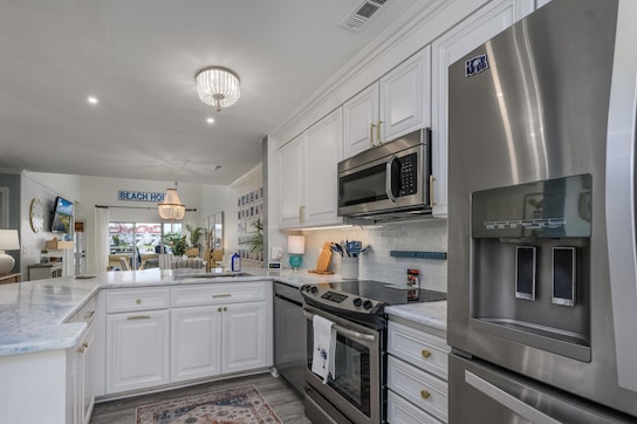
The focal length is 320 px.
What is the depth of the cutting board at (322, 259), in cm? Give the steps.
Edges: (327, 241), (326, 275)
Real size: about 31.9 cm
Size in the image = sqrt((327 - 326)^2 + (275 - 241)^2) = 34 px
Distance = focal length * real size / size in the image = 320 * 31.9 / 34 = 300.2 cm
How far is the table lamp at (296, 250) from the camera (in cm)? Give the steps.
Edges: (296, 234), (296, 269)
Real size: about 38.0 cm
Size in the image = 269 - 234 = 35 px
Distance = focal length * real size / size in the image = 320 * 38.0 / 35 = 347.4 cm
